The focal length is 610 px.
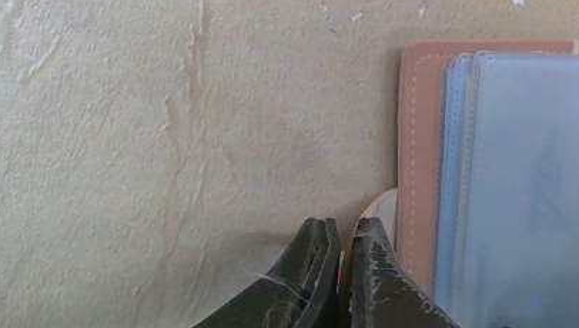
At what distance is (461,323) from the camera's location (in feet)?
0.61

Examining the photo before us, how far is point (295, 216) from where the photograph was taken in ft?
0.56

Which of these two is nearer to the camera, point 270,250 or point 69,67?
point 69,67

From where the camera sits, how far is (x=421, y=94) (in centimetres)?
17.0

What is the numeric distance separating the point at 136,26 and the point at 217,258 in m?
0.06

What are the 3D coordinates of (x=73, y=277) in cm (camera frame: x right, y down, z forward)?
(-5.2, 2.7, 16.1)

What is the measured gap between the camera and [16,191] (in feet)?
0.50

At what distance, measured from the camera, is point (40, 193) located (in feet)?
0.51

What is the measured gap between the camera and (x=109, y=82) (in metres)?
0.15

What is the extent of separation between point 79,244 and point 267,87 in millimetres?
60

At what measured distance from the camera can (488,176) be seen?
0.18m

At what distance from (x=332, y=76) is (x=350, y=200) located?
0.04 m

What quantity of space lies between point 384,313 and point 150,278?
9.3cm

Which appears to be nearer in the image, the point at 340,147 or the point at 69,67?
the point at 69,67

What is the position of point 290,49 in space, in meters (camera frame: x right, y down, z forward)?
(0.001, -0.030, 0.163)

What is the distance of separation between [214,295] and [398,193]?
2.28 inches

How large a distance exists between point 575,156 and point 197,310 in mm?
121

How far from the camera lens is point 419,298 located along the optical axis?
0.301 feet

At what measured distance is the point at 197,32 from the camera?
0.16 meters

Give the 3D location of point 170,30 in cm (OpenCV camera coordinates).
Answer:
(-2.9, -3.3, 15.5)
